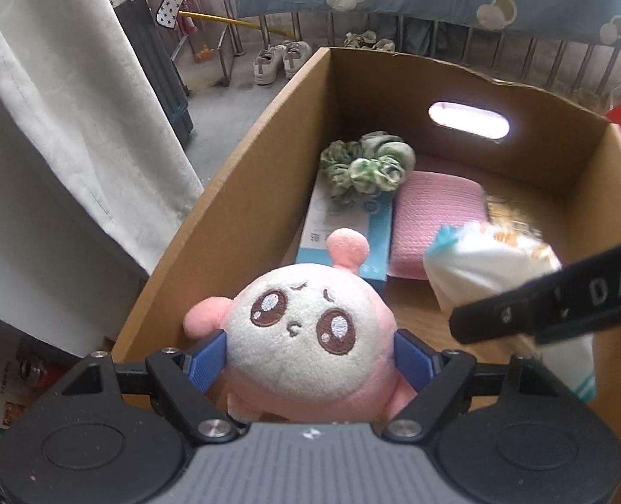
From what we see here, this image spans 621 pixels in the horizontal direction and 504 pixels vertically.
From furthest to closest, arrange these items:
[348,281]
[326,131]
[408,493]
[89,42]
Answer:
[89,42] → [326,131] → [348,281] → [408,493]

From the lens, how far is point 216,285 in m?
0.194

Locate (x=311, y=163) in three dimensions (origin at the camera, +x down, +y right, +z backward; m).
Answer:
(-0.082, 0.001, -0.292)

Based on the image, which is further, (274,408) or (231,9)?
(231,9)

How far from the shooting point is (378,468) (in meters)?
0.050

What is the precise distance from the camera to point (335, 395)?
122mm

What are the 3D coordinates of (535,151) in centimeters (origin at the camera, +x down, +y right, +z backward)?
(-10.5, 23.2, -26.5)

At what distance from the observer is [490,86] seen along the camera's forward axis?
0.239 metres

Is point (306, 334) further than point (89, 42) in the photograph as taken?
No

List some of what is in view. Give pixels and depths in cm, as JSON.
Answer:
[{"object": "white curtain", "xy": [69, 115], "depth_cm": 38.5}, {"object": "open cardboard box", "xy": [230, 189], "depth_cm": 19.3}]

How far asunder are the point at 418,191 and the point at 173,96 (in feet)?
2.920

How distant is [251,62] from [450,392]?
4.888ft

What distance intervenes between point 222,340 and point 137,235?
1.669 ft

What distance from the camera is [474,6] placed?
855 millimetres

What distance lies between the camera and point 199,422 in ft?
0.208

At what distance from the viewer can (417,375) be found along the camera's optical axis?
0.357 feet

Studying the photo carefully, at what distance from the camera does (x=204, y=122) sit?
3.495 feet

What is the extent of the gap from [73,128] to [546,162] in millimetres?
654
